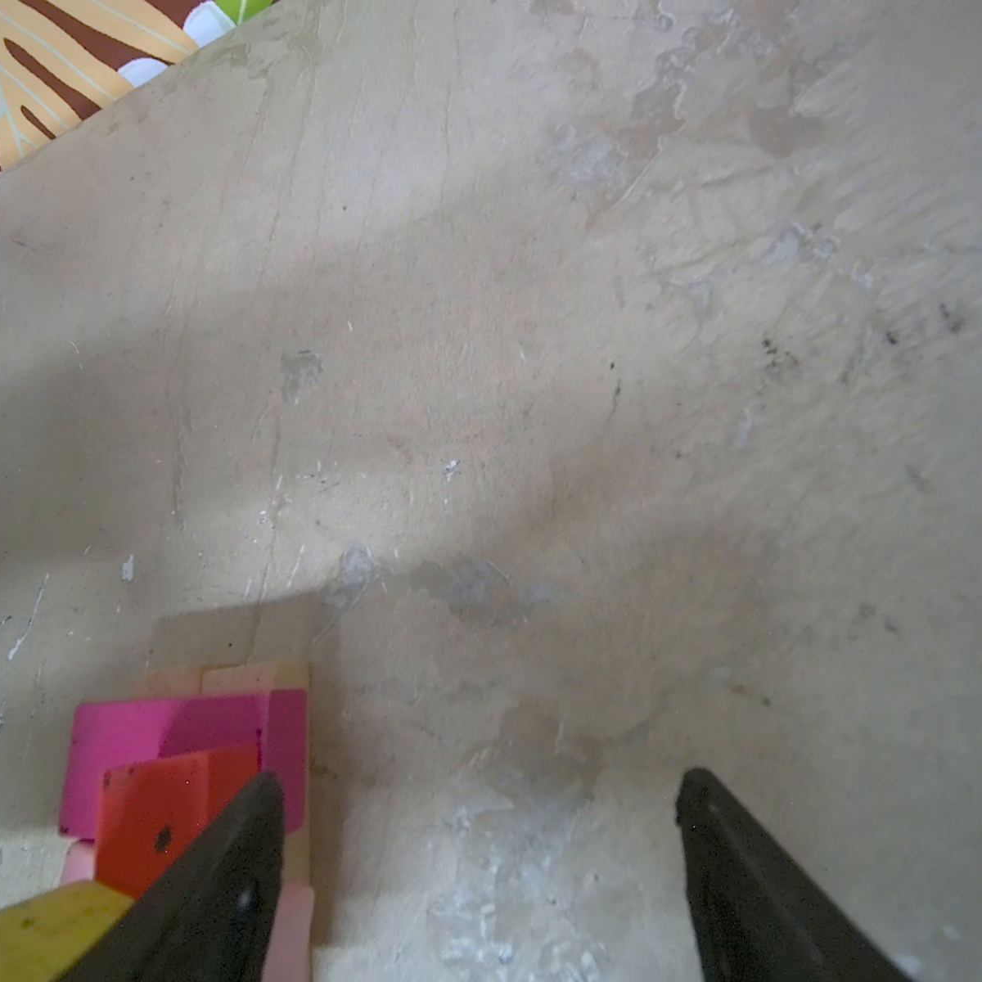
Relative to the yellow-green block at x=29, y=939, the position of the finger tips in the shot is higher.
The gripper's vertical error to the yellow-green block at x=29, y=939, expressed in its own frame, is 0.4 inches down.
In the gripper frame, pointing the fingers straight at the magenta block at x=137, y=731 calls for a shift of 3.1 inches left and 0.8 inches down.
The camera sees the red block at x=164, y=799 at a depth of 4.3 inches.
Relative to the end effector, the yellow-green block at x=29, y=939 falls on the left.
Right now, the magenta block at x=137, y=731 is 3.5 inches from the gripper tips.
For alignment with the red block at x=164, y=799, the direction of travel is left.
